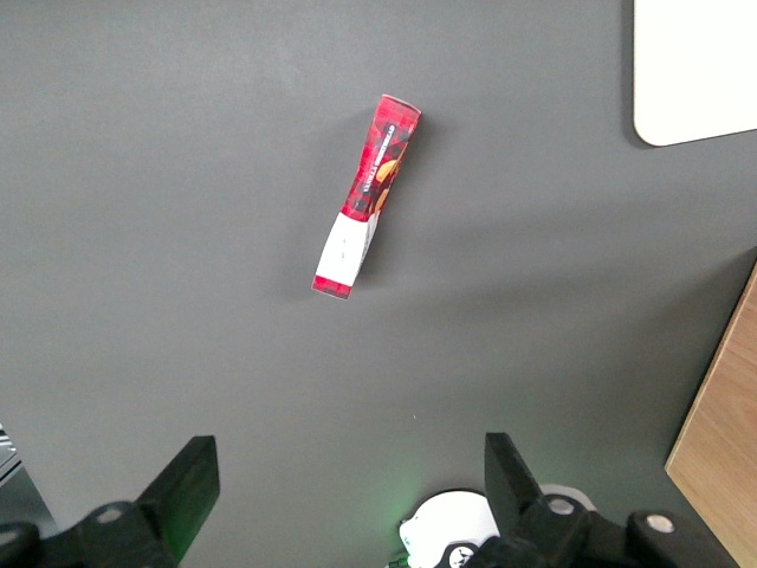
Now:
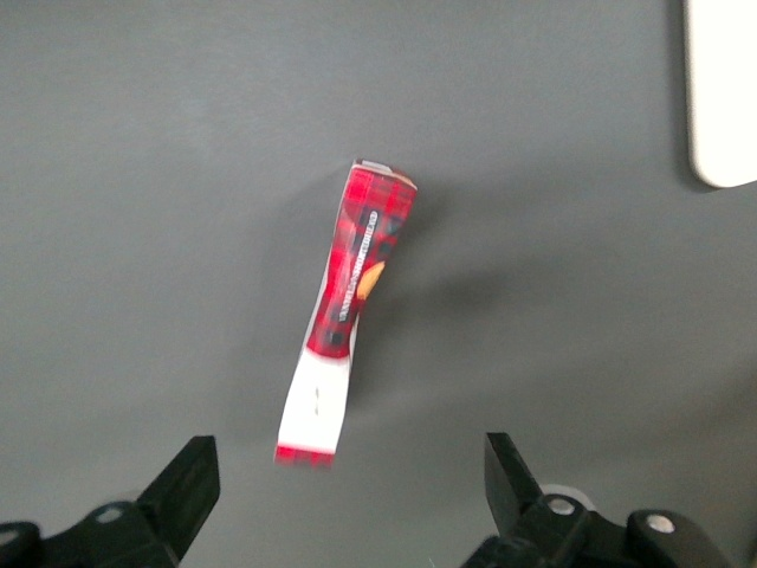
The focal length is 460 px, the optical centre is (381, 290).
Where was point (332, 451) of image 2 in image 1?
[351, 286]
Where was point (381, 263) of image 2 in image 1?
[394, 160]
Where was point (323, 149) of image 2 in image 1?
[368, 90]
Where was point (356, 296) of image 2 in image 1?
[376, 178]
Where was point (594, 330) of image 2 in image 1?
[551, 246]
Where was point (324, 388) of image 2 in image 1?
[349, 240]
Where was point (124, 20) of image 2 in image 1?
out of view
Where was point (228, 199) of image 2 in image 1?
[301, 118]
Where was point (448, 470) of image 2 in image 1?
[433, 341]
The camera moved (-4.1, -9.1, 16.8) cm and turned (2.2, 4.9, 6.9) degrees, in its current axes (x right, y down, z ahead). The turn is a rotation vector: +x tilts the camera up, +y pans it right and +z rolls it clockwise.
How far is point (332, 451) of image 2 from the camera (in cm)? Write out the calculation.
In image 1: (351, 286)
Lens distortion: small
With the camera's turn undone = (351, 286) rotated by (-2.2, -4.9, -6.9) degrees = (312, 310)
Parallax in y = 310 - 451 = -141 px
Pixels from centre = 310 - 290 = 20 px
Depth = (focal length × move down - pixels from centre × move ahead) / parallax = (460 × (-9.1) - 20 × 16.8) / (-141) = (-4186 - 336) / (-141) = -4522 / (-141) = 32.1 cm
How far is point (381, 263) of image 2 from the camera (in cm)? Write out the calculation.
In image 1: (394, 160)
Lens distortion: small
With the camera's turn undone = (394, 160) rotated by (-2.2, -4.9, -6.9) degrees = (340, 180)
Parallax in y = 180 - 263 = -83 px
Pixels from centre = 180 - 290 = -110 px
Depth = (focal length × move down - pixels from centre × move ahead) / parallax = (460 × (-9.1) - (-110) × 16.8) / (-83) = (-4186 - (-1848)) / (-83) = -2338 / (-83) = 28.2 cm
